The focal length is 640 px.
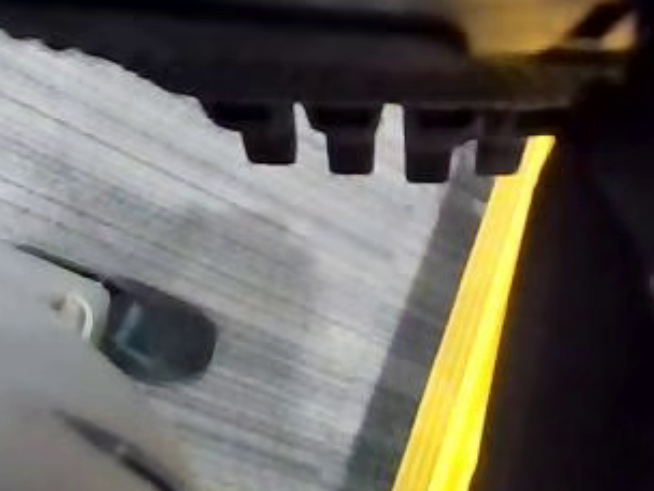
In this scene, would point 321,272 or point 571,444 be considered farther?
point 321,272

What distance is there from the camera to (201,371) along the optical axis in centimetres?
58.7

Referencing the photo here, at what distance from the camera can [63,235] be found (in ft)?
1.840

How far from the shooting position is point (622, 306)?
0.050 meters

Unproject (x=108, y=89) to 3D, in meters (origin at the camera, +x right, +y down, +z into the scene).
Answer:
(-0.189, -0.136, 0.581)

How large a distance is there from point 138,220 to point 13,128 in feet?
0.396

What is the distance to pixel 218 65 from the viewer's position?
0.064 meters

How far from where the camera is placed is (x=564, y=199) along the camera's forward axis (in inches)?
2.36

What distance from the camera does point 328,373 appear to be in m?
0.643

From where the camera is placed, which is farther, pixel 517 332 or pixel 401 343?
pixel 401 343

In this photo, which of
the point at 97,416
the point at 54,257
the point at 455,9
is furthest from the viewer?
the point at 54,257

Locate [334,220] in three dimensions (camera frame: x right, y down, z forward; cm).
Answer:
(0.8, -2.4, 65.5)

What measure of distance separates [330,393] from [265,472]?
91 millimetres

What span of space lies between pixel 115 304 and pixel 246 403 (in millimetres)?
151

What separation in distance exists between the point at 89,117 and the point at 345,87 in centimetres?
55.3

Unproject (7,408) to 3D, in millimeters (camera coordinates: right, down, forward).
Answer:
(-66, 34, 146)

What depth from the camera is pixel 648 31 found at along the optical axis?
5.4 centimetres

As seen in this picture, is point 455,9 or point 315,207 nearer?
point 455,9

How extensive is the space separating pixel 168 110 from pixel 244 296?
0.183 metres

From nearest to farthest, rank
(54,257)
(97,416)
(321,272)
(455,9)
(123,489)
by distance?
(455,9), (123,489), (97,416), (54,257), (321,272)

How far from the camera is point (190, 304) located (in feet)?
1.952

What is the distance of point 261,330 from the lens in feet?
2.032

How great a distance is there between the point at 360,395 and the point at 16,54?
433mm
